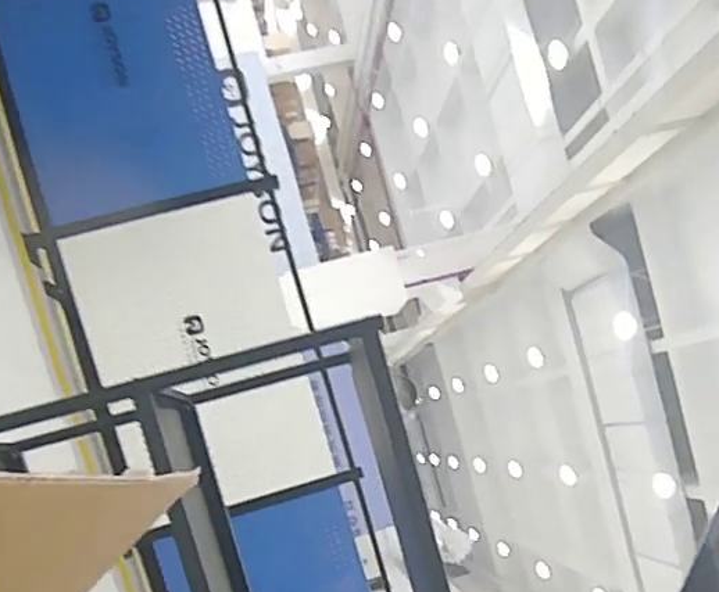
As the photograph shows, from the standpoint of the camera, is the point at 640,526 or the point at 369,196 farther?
the point at 369,196

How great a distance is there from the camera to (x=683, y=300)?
16.325ft

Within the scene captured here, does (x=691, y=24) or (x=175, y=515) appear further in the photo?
(x=691, y=24)

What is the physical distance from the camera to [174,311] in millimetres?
3212

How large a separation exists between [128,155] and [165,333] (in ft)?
2.709

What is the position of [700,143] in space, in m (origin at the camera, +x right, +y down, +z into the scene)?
(2.357, -1.053, 4.850)

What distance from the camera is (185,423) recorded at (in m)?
1.195

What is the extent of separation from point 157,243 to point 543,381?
3969 millimetres

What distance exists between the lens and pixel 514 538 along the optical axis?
619.4 centimetres

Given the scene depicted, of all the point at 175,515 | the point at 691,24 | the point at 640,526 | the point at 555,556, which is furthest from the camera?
the point at 555,556

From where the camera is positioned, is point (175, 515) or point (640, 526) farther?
point (640, 526)

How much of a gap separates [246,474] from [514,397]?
149.31 inches

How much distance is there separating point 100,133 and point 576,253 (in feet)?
12.579

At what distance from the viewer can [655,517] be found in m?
5.174

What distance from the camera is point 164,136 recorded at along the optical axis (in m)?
3.369

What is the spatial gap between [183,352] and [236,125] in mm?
1093

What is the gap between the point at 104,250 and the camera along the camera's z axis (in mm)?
3245

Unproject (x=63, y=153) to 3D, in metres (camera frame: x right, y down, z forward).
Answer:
(-1.347, -0.633, 3.314)

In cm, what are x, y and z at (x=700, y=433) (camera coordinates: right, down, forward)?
(260.6, 99.6, 485.9)

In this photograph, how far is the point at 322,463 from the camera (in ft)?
10.322

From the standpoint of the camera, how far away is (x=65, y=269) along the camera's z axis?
126.35 inches

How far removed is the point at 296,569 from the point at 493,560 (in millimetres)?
3762

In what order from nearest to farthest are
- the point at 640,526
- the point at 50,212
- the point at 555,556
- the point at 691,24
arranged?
the point at 50,212
the point at 691,24
the point at 640,526
the point at 555,556
